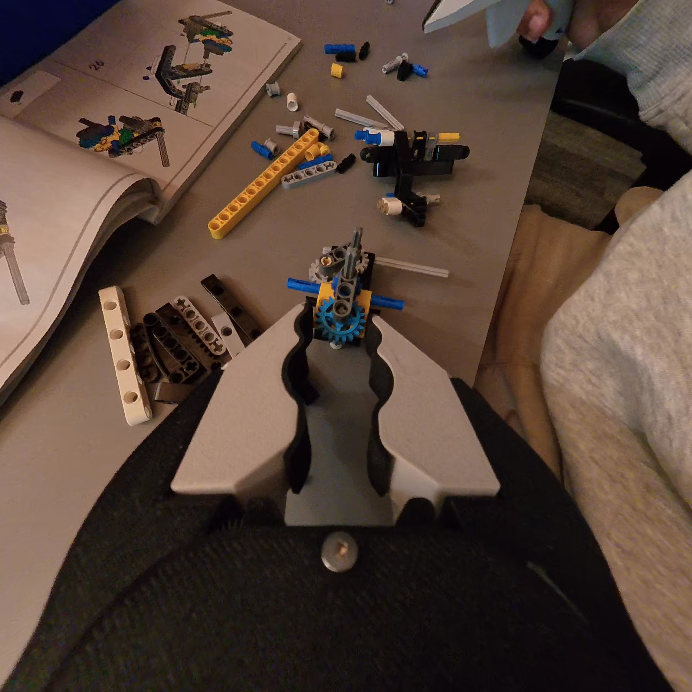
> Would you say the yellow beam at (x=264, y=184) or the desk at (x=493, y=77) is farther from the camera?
Farther: the desk
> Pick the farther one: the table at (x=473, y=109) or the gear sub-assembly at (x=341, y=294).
The table is farther.
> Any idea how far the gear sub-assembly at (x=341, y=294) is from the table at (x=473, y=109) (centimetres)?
It comes to 22.5 centimetres.
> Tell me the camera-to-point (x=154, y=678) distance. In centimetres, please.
It's roughly 3.9 centimetres from the lens.
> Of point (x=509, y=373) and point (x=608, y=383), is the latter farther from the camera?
nope
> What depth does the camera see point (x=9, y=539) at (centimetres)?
Approximately 12.2 centimetres.
